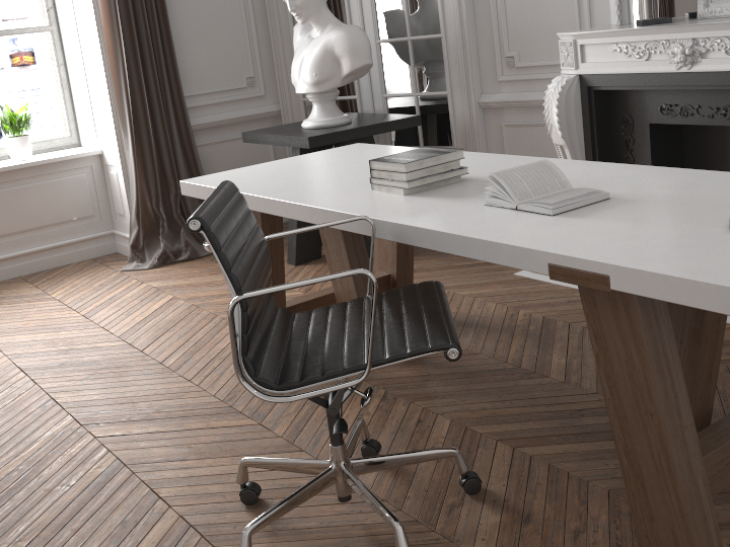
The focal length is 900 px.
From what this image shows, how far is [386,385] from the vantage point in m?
3.32

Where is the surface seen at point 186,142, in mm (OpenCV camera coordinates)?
(-1124, -827, 5646)

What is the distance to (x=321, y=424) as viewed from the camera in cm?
308

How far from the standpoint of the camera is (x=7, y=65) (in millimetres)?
8362

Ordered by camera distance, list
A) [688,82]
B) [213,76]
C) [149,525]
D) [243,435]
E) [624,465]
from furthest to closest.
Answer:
[213,76] → [688,82] → [243,435] → [149,525] → [624,465]

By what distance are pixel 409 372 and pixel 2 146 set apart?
13.0ft

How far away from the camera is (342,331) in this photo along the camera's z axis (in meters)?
2.36

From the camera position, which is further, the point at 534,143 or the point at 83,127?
the point at 83,127

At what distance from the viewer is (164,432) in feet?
10.5

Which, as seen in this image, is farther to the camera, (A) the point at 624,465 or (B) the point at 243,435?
(B) the point at 243,435

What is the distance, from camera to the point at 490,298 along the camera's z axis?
4.11 metres

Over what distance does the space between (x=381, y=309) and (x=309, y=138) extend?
2346 millimetres

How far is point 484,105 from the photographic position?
505 cm

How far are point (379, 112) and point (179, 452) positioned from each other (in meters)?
3.03

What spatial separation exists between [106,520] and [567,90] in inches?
108

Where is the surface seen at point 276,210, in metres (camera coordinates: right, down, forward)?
(-0.30, -0.22, 3.07)

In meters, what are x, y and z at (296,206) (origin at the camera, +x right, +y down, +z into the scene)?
(-0.22, -0.22, 2.95)

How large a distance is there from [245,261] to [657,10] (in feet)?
9.40

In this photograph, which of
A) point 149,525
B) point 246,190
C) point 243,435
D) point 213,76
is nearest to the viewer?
point 149,525

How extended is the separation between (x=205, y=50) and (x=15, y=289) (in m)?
1.87

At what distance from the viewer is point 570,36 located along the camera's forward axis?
4.15 metres

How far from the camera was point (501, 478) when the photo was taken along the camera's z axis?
2.58m

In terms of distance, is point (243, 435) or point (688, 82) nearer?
point (243, 435)
